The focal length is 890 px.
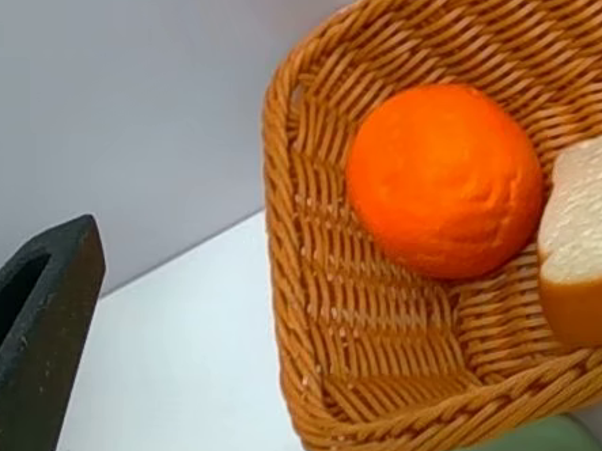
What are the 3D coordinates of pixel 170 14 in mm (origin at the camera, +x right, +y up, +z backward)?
(-54, 88, -382)

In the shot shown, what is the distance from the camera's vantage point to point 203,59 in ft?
1.323

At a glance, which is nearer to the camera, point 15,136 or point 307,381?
point 307,381

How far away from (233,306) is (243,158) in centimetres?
8.3

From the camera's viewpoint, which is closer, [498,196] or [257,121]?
[498,196]

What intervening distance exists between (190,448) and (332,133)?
0.615 feet

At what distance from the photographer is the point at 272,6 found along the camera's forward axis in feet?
1.250

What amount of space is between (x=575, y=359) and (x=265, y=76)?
220 millimetres

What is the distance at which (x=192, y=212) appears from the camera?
49.8 cm

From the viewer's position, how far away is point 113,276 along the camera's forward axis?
0.546 meters

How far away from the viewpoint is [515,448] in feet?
1.143

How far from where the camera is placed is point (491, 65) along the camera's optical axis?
0.383 m

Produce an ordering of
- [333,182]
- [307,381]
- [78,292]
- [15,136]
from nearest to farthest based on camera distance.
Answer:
[78,292] → [307,381] → [333,182] → [15,136]

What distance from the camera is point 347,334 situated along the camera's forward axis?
338 mm

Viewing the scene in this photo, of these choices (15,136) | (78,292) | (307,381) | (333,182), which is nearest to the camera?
(78,292)

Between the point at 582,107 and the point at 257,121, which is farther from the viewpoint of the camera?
the point at 257,121

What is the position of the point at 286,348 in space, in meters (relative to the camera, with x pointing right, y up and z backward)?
(-0.005, -0.045, -0.323)

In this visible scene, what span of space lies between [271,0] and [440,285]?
0.140 m

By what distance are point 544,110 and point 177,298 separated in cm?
24.1

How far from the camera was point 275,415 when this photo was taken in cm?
43.6

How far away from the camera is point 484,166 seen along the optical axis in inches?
12.64

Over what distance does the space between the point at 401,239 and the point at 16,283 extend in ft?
0.773

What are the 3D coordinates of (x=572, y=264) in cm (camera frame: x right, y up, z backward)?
(7.9, -1.1, -25.1)
